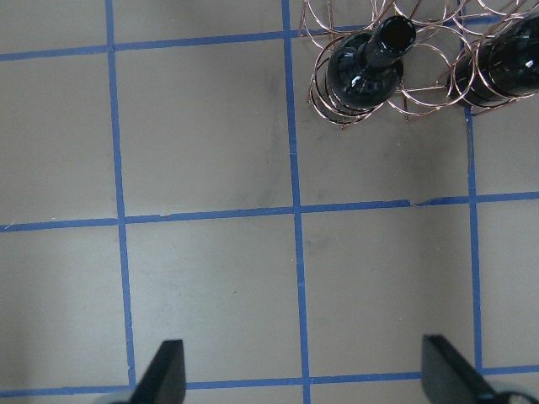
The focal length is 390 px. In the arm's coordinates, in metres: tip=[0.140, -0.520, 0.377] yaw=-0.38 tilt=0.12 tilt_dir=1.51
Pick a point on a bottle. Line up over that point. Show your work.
Bottle: at (365, 69)
Going straight down, the gripper lands at: (292, 250)
Offset right in the picture: about 0.067 m
Offset up in the picture: about 0.179 m
Picture right, in the arm's axes = (cos(yaw), sin(yaw)) = (cos(-0.38), sin(-0.38)) = (0.929, -0.371)
Picture up, in the arm's axes = (-sin(yaw), cos(yaw)) = (0.371, 0.929)
Move = offset right * picture right + offset up * picture up = 0.067 * (0.929, -0.371) + 0.179 * (0.371, 0.929) = (0.129, 0.141) m
Goal = tip + move = (0.140, -0.520) + (0.129, 0.141) = (0.269, -0.379) m
Distance to move = sqrt(0.129^2 + 0.141^2) = 0.191 m
Lined up before the move (within 0.02 m)? 0.191 >= 0.02, so no
